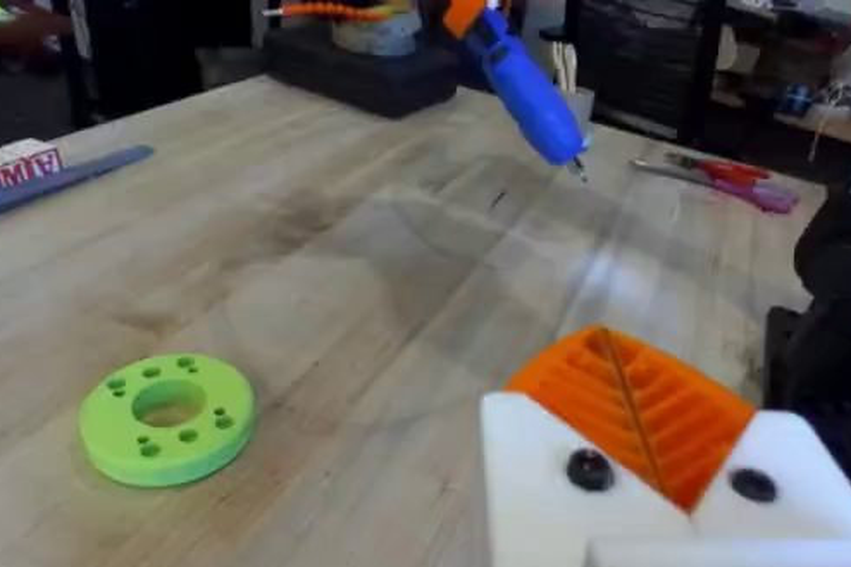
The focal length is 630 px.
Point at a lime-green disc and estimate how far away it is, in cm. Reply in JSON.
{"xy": [167, 412], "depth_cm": 36.2}
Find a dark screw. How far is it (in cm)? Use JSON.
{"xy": [588, 466], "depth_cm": 11.1}
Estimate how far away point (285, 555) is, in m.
0.30
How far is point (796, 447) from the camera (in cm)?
11.9
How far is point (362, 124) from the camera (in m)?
0.79
